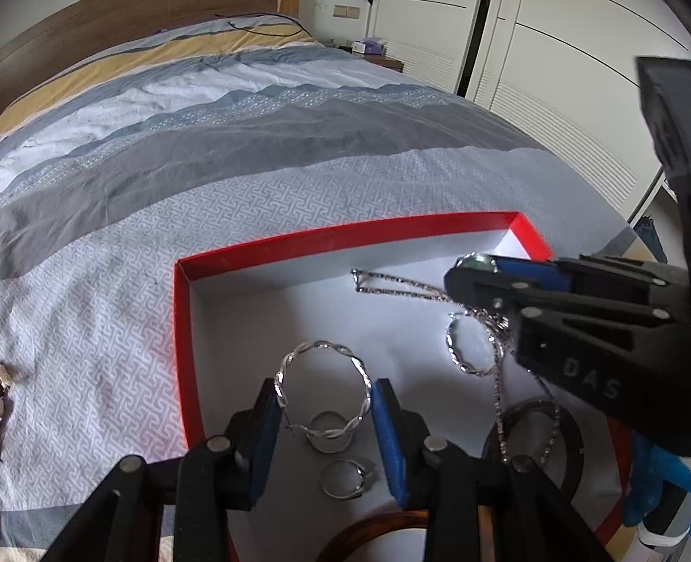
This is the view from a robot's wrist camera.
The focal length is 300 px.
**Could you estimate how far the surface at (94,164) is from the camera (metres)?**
About 0.232 m.

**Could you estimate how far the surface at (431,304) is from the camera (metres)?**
About 0.165 m.

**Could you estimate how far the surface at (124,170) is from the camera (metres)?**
About 0.219 m.

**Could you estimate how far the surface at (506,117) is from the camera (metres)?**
About 1.006 m.

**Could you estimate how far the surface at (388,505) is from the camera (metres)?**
About 0.100 m.

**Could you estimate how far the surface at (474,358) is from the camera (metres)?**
About 0.149 m.

